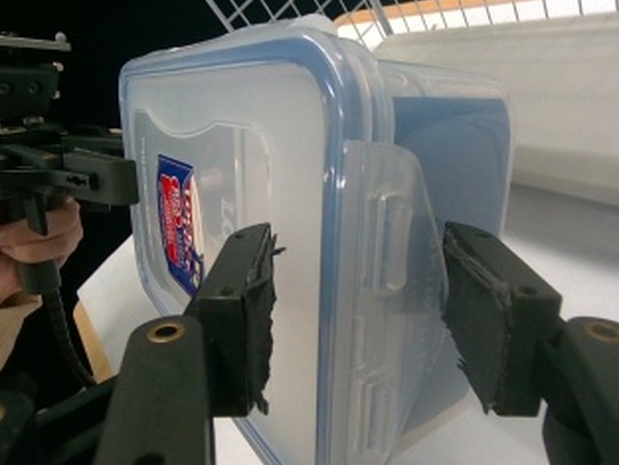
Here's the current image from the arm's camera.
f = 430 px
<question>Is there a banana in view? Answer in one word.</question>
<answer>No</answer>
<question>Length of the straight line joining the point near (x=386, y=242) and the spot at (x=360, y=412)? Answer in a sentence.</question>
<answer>I get 3.9 centimeters.</answer>
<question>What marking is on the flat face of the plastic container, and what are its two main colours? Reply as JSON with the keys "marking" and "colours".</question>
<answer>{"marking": "label", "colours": ["red", "blue"]}</answer>
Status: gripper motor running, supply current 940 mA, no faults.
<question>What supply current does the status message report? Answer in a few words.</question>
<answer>940 mA</answer>
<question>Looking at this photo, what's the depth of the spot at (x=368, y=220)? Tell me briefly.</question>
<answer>Depth: 8.4 centimeters.</answer>
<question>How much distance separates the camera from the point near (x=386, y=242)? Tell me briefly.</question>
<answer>8.7 centimeters.</answer>
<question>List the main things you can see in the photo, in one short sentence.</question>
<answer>There is a clear plastic container with a blue-edged lid, black gripper fingers, part of a hand holding a black device, a wire rack and a white surface.</answer>
